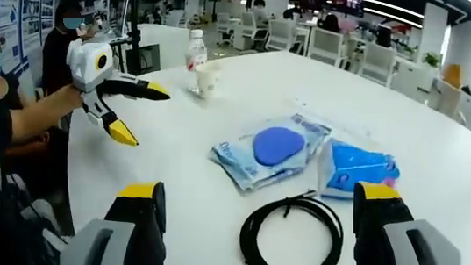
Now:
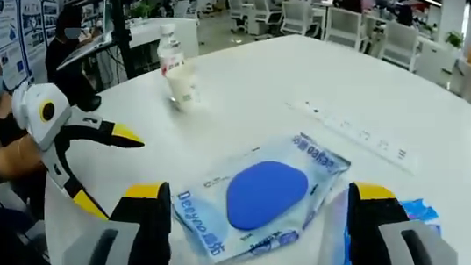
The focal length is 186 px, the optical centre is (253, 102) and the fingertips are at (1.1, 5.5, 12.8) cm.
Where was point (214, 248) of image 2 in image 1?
[251, 173]
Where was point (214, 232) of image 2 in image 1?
[249, 165]
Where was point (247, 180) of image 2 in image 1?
[266, 136]
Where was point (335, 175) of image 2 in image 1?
[321, 136]
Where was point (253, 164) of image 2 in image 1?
[268, 128]
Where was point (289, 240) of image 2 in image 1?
[298, 171]
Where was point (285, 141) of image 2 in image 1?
[286, 117]
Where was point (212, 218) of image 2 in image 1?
[245, 158]
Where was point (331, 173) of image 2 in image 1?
[319, 135]
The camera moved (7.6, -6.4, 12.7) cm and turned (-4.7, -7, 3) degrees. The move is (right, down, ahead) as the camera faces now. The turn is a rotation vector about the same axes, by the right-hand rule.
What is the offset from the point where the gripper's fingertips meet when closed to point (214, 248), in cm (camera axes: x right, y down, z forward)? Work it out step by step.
Match in image 1: (251, 173)
Lens distortion: too large to triangulate
Estimated depth ≈ 14.1 cm
Right of the camera ≈ -4.0 cm
Down from the camera ≈ 14.8 cm
From the fingertips = (right, down, depth) − fingertips = (-4.0, 14.8, 14.1) − (1.1, 5.5, 12.8) = (-5.1, 9.3, 1.3) cm
Would the fingertips close on that exact spot? no
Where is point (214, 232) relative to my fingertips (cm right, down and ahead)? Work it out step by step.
Match in image 1: (249, 165)
Lens distortion: too large to triangulate
Estimated depth ≈ 16.0 cm
Right of the camera ≈ -4.2 cm
Down from the camera ≈ 14.0 cm
From the fingertips = (right, down, depth) − fingertips = (-4.2, 14.0, 16.0) − (1.1, 5.5, 12.8) = (-5.3, 8.5, 3.2) cm
Would the fingertips close on that exact spot? no
